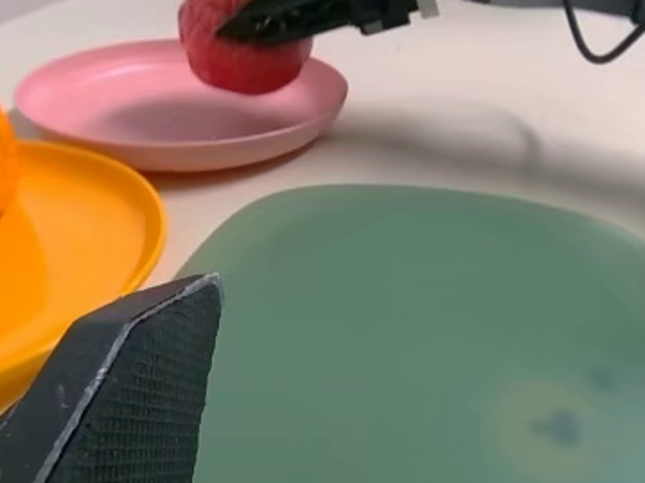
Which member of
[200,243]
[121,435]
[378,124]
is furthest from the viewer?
[378,124]

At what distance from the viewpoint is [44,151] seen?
367mm

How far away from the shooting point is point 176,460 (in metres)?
0.09

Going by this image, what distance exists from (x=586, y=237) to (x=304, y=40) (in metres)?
0.18

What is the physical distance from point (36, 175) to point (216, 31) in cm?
11.4

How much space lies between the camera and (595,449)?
0.21m

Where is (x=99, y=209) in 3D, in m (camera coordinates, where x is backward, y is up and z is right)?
(-0.340, 0.015, -0.102)

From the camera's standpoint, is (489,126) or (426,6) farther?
(489,126)

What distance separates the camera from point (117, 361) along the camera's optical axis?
0.238ft

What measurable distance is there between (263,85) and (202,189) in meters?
0.07

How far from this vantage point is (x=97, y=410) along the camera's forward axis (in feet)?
0.22

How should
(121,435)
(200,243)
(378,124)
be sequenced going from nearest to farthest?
(121,435) → (200,243) → (378,124)

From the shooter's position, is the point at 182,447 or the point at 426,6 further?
the point at 426,6

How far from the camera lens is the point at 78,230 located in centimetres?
32.6

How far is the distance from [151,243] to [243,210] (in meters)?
0.06

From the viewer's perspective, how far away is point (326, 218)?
33.9 cm

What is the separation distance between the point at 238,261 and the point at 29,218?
102mm

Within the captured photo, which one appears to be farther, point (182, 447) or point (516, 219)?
point (516, 219)

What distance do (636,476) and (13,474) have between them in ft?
0.64

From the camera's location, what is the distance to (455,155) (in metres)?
0.40

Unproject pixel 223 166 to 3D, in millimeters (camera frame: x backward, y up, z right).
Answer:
(-380, 40, -51)

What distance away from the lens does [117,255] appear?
307 mm

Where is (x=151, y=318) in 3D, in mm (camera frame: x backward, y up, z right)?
(-81, -9, -19)
